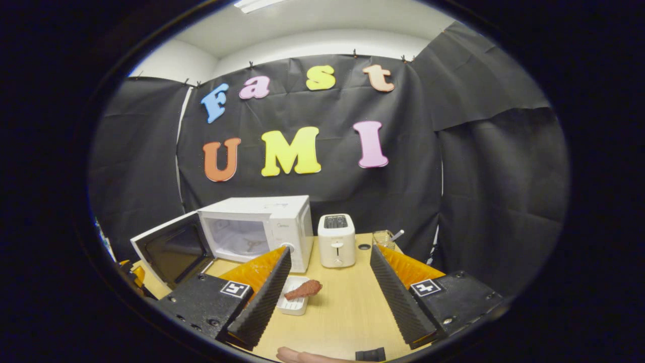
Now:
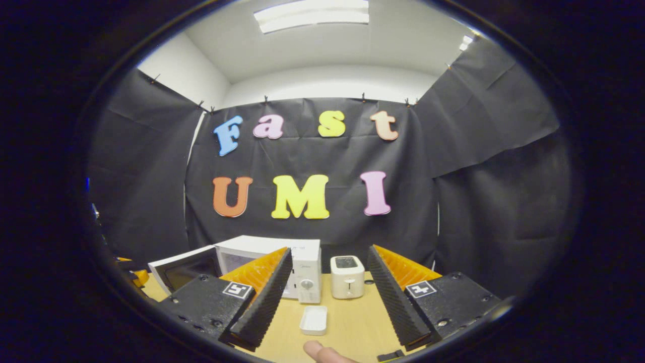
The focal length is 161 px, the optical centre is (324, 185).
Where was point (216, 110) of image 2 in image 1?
[203, 83]
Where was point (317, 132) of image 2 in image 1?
[305, 87]
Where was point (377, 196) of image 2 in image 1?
[373, 147]
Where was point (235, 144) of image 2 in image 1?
[222, 109]
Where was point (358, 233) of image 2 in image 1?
[353, 187]
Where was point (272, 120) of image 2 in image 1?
[258, 81]
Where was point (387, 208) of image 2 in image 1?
[384, 160]
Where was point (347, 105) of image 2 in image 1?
[337, 60]
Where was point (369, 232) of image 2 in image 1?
[365, 187]
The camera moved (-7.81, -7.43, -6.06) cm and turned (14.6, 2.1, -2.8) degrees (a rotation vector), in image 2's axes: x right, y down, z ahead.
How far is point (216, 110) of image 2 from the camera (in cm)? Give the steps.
Same point in image 1: (203, 83)
Lens distortion: too large to triangulate
Estimated depth ≈ 99.0 cm
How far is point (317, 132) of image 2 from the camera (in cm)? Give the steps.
Same point in image 1: (305, 87)
Lens distortion: too large to triangulate
Estimated depth ≈ 107.1 cm
